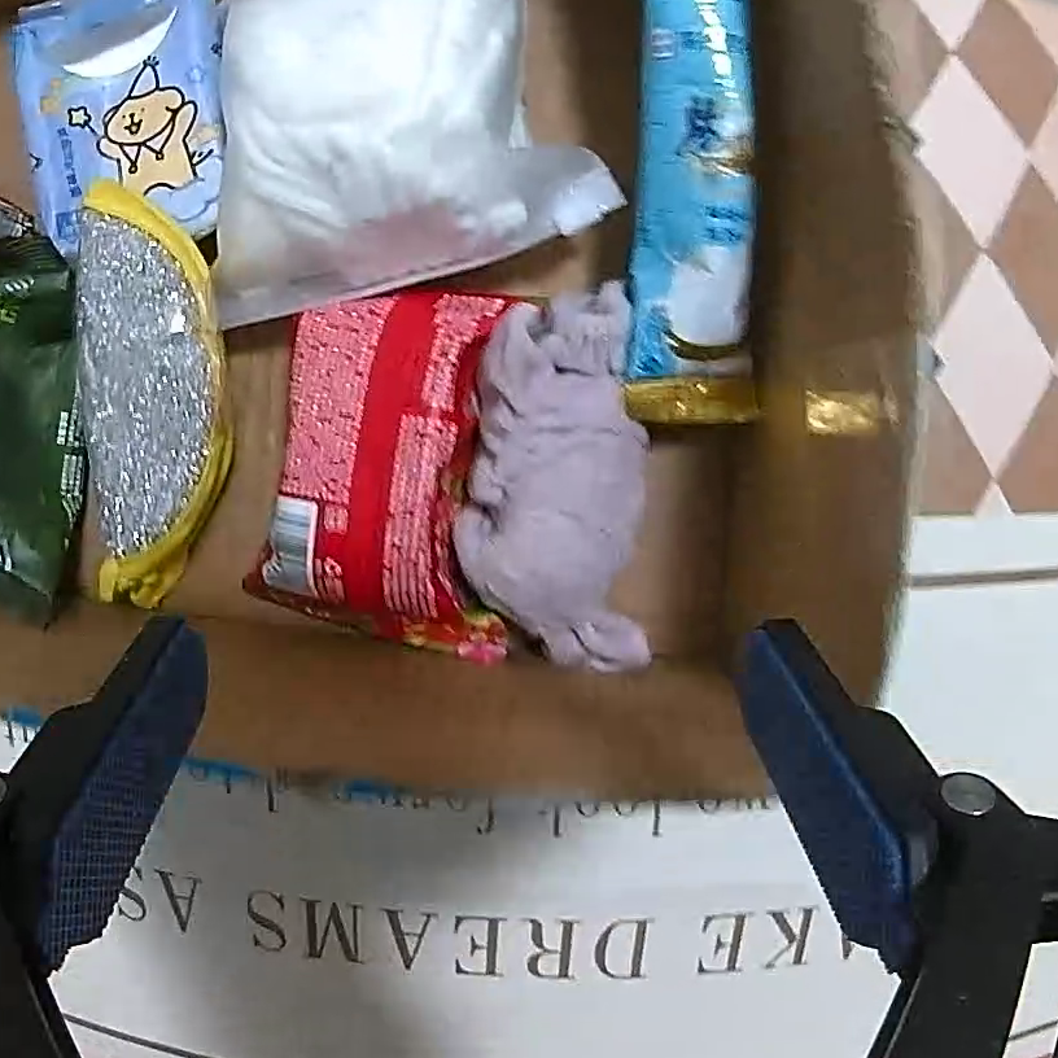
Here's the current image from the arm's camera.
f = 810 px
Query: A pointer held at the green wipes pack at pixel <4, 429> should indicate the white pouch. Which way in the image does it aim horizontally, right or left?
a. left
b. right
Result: b
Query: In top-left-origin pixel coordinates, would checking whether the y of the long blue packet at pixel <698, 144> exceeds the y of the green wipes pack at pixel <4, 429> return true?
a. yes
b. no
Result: b
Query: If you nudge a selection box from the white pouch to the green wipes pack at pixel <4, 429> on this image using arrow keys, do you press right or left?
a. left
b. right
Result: a
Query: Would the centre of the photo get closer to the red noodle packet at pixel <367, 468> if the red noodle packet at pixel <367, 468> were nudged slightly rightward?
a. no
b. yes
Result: b
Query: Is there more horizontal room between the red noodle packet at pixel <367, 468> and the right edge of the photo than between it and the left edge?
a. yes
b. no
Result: a
